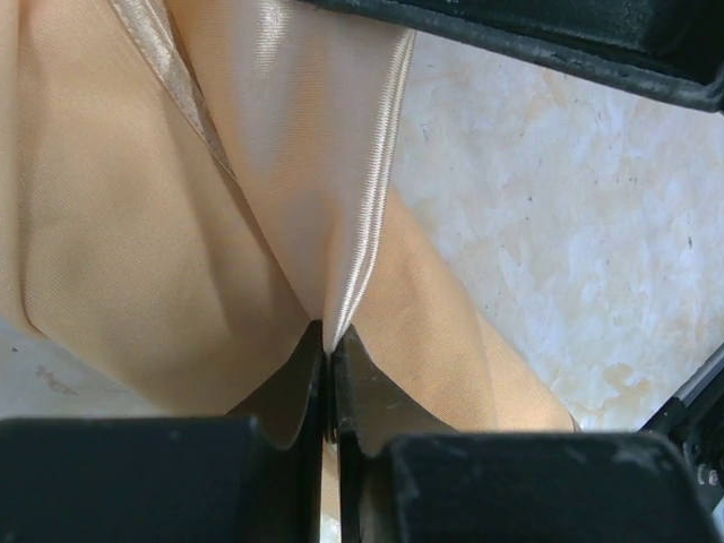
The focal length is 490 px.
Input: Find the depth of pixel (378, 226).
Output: The depth is 11.9 centimetres.
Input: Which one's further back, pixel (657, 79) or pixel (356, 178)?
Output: I think pixel (356, 178).
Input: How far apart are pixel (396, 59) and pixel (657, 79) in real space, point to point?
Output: approx 4.9 centimetres
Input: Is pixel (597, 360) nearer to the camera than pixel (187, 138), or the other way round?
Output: Pixel (187, 138) is closer to the camera.
